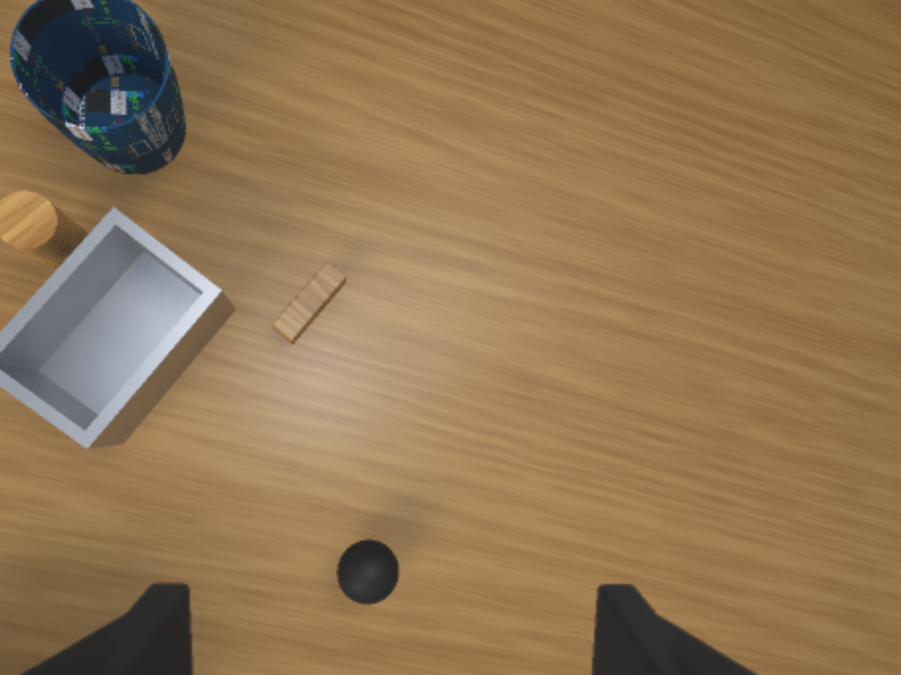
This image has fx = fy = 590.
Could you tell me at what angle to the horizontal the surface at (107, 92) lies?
1°.

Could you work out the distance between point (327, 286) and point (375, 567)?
18.0 centimeters.

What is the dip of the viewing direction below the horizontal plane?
75°.

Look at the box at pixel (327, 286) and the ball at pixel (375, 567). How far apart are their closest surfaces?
13.6 centimeters.

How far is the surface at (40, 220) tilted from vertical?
90°.

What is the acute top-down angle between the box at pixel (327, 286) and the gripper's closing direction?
52°.

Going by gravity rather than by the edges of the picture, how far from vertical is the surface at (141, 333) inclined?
90°.

